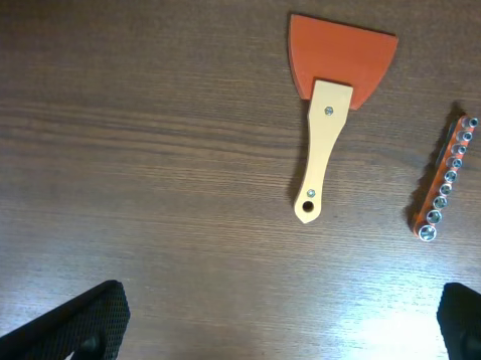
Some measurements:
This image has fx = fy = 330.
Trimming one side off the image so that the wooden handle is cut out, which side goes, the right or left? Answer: right
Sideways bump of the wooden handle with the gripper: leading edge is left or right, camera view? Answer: right
